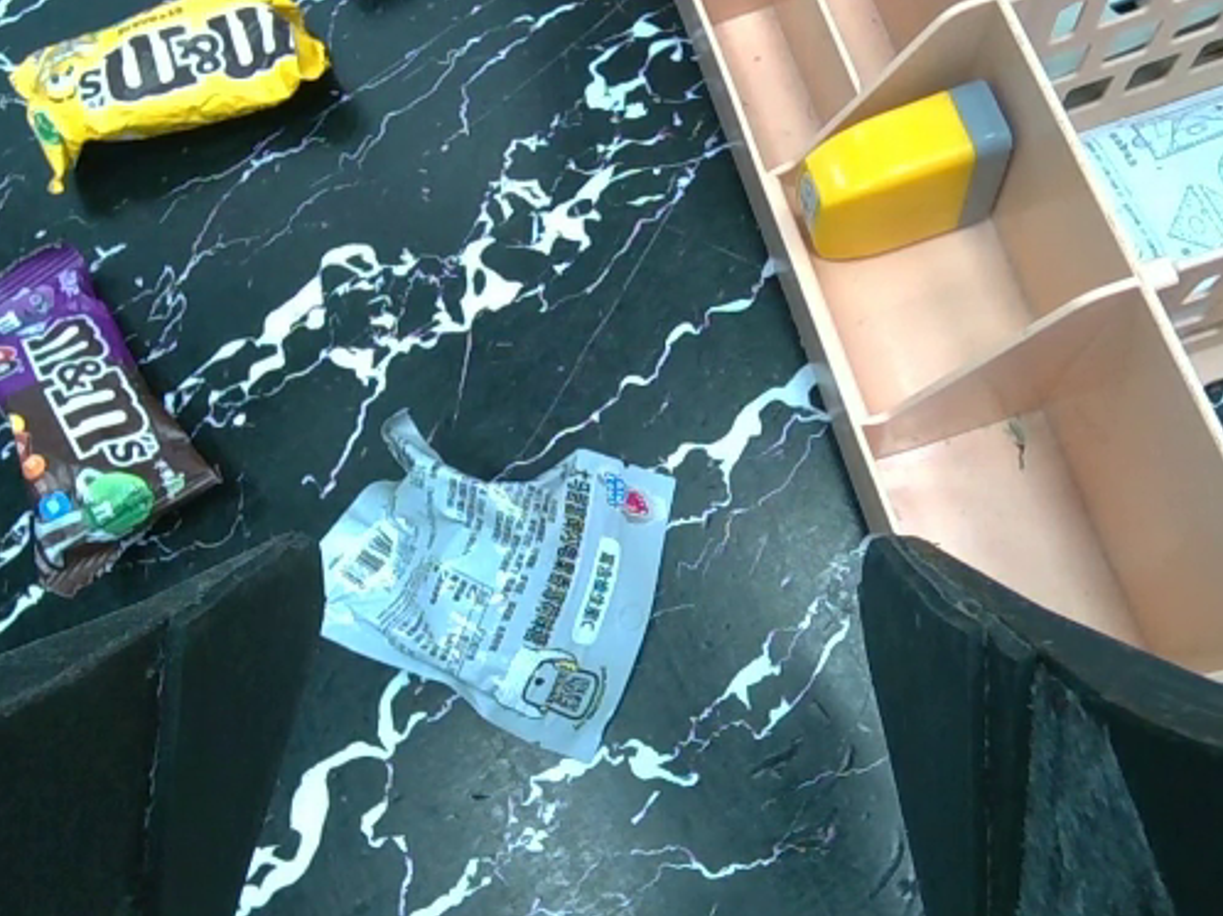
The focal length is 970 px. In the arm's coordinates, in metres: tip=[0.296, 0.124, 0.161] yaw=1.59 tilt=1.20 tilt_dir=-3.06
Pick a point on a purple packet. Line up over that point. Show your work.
Purple packet: at (35, 337)
Spot straight below the gripper: (685, 652)
Offset right in the image ≈ -0.220 m
Offset up in the image ≈ 0.108 m
Image right, in the arm's axes = (cos(yaw), sin(yaw)) = (cos(1.59), sin(1.59)) = (-0.019, 1.000)
Image up, in the arm's axes = (-sin(yaw), cos(yaw)) = (-1.000, -0.019)
Move = offset right × image right + offset up × image up = -0.220 × (-0.019, 1.000) + 0.108 × (-1.000, -0.019) = (-0.104, -0.222) m
Goal = tip + move = (0.296, 0.124) + (-0.104, -0.222) = (0.192, -0.098) m
Distance to move = √((-0.104)² + (-0.222)²) = 0.245 m
Lined up before the move (within 0.02 m)? 0.245 ≥ 0.02, so no
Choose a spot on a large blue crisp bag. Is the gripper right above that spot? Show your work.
Large blue crisp bag: at (504, 593)
Spot straight below the gripper: (685, 652)
Offset right in the image ≈ -0.048 m
Offset up in the image ≈ 0.014 m
Image right, in the arm's axes = (cos(yaw), sin(yaw)) = (cos(1.59), sin(1.59)) = (-0.019, 1.000)
Image up, in the arm's axes = (-sin(yaw), cos(yaw)) = (-1.000, -0.019)
Move = offset right × image right + offset up × image up = -0.048 × (-0.019, 1.000) + 0.014 × (-1.000, -0.019) = (-0.013, -0.048) m
Goal = tip + move = (0.296, 0.124) + (-0.013, -0.048) = (0.283, 0.076) m
Distance to move = √((-0.013)² + (-0.048)²) = 0.050 m
Lined up (within 0.02 m)? 0.050 ≥ 0.02, so no
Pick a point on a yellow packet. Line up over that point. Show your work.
Yellow packet: at (214, 55)
Spot straight below the gripper: (685, 652)
Offset right in the image ≈ -0.164 m
Offset up in the image ≈ 0.213 m
Image right, in the arm's axes = (cos(yaw), sin(yaw)) = (cos(1.59), sin(1.59)) = (-0.019, 1.000)
Image up, in the arm's axes = (-sin(yaw), cos(yaw)) = (-1.000, -0.019)
Move = offset right × image right + offset up × image up = -0.164 × (-0.019, 1.000) + 0.213 × (-1.000, -0.019) = (-0.210, -0.168) m
Goal = tip + move = (0.296, 0.124) + (-0.210, -0.168) = (0.086, -0.044) m
Distance to move = √((-0.210)² + (-0.168)²) = 0.269 m
Lined up before the move (within 0.02 m)? 0.269 ≥ 0.02, so no
